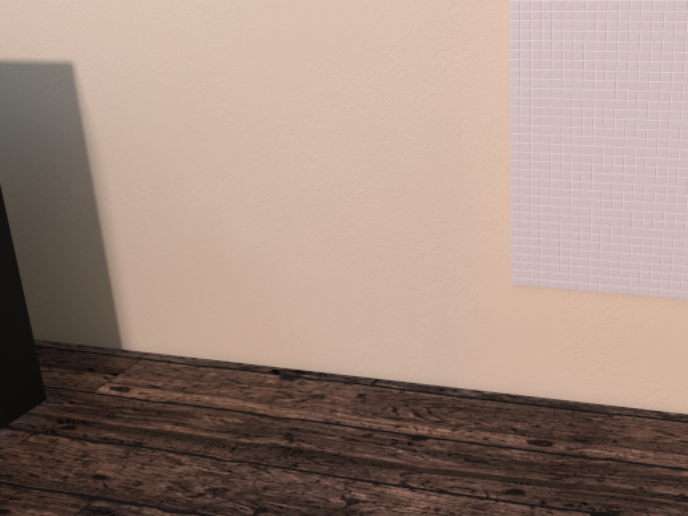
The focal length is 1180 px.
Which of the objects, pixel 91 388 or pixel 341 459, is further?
pixel 91 388

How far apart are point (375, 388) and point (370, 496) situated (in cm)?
49

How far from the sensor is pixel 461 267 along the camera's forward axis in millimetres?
2508

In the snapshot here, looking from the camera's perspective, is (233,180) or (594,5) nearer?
(594,5)

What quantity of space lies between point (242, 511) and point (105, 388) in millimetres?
703

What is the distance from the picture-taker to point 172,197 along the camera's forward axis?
274 centimetres

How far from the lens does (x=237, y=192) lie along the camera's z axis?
2664mm

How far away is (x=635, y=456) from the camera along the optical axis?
226 cm

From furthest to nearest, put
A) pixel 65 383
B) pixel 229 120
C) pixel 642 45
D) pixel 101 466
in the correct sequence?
pixel 65 383 > pixel 229 120 > pixel 101 466 > pixel 642 45

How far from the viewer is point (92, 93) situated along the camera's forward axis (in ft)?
8.95

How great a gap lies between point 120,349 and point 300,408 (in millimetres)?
620

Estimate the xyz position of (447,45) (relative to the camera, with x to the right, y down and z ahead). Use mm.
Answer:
(205, -414, 2353)

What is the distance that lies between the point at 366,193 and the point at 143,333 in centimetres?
74

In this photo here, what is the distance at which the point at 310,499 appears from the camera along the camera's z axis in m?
2.18

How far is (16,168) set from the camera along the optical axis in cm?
289

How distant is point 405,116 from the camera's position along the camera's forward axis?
8.00 ft

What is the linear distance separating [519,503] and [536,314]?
49 cm

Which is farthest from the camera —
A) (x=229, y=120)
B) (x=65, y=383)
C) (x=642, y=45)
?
(x=65, y=383)

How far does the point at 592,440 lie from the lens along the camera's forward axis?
91.9 inches

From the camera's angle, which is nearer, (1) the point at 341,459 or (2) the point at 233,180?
(1) the point at 341,459

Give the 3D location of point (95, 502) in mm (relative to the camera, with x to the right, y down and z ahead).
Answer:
(-470, 462, 2229)

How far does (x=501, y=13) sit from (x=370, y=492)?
0.94 m

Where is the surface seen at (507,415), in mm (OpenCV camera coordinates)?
(347, 334, 2469)
